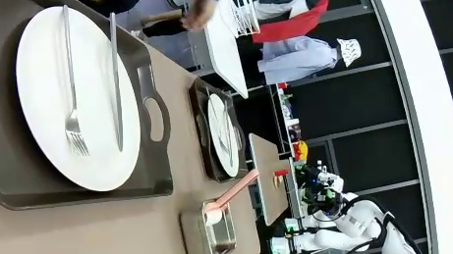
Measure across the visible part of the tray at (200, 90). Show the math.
Real size ≈ 29.5 cm
Opposite edges: (210, 86), (230, 179)
Size in pixels = √((230 - 210)² + (179 - 86)²) = 95 px
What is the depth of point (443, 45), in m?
3.722
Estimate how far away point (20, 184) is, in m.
0.328
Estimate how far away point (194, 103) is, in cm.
90.5
